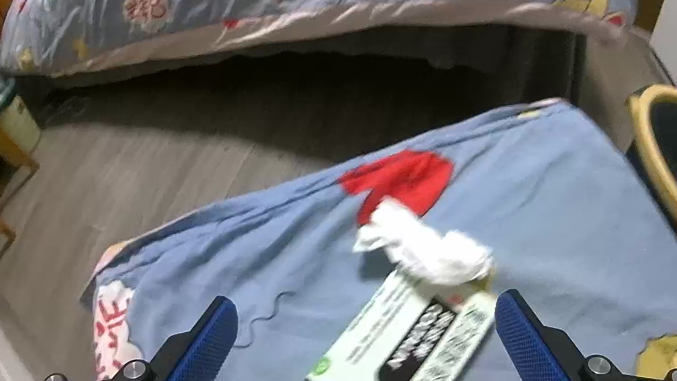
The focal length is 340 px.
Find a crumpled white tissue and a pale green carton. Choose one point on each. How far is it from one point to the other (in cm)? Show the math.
Crumpled white tissue: pixel (422, 246), depth ≈ 19.3 cm
Pale green carton: pixel (395, 368), depth ≈ 17.7 cm
Offset across the image ≈ 7.2 cm
Depth offset = 19.3 − 17.7 = 1.6 cm
Total distance = √(offset across the image² + depth offset²) = √(7.2² + 1.6²) = 7.4 cm
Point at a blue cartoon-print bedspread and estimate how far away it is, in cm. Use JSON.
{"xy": [270, 259], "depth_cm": 23.2}
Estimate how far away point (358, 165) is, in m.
0.27
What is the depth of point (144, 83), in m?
0.82
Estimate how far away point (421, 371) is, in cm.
17.5
